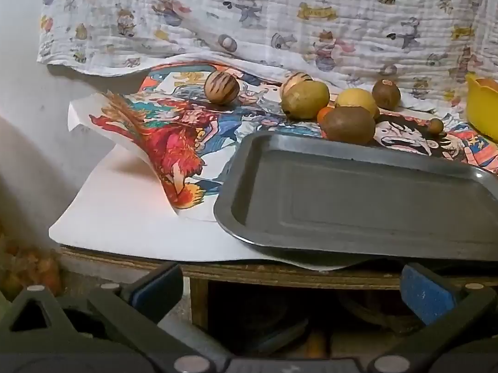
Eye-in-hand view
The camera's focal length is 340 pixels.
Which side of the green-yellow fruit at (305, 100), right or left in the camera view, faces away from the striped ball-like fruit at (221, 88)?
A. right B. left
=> A
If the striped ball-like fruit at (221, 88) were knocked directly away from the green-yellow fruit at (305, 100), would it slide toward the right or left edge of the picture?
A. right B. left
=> B
